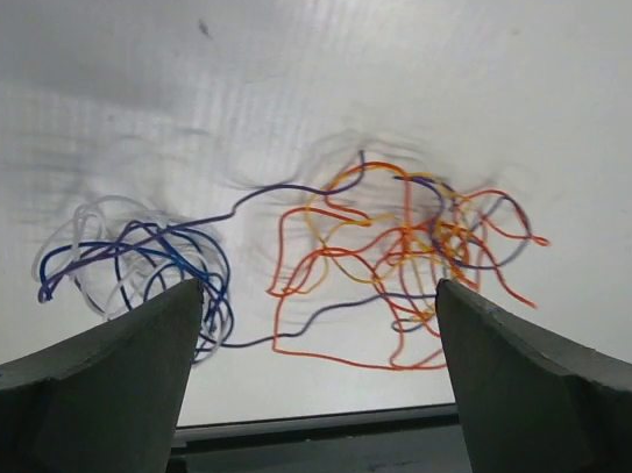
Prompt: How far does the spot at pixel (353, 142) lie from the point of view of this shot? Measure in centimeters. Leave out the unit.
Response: 21.3

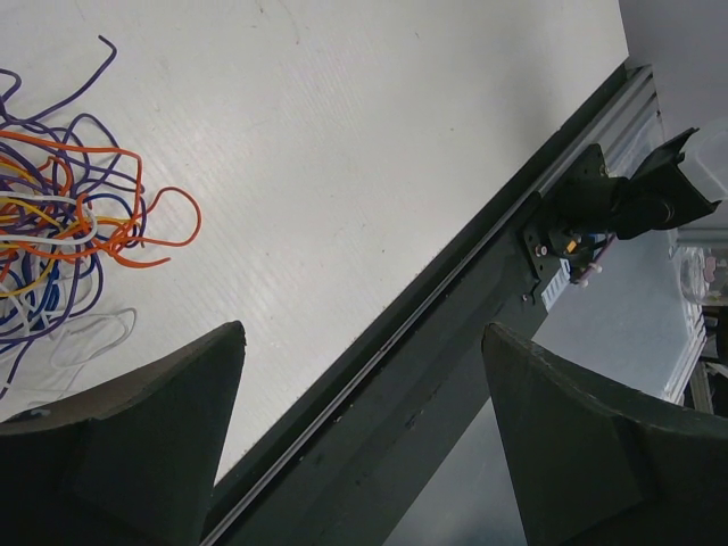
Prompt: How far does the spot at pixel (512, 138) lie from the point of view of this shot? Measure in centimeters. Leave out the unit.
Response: 46.2

